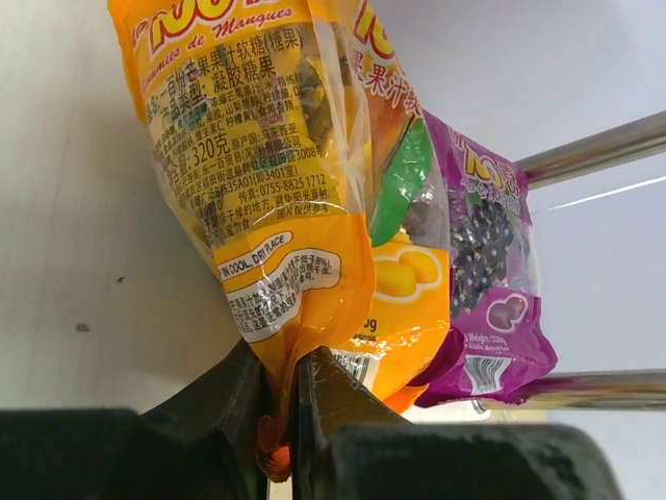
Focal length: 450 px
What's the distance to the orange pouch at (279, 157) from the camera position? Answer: 10.5 cm
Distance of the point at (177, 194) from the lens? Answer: 10.8 cm
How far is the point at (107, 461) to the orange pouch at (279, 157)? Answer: 8.3 cm
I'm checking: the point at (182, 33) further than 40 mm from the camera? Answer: yes
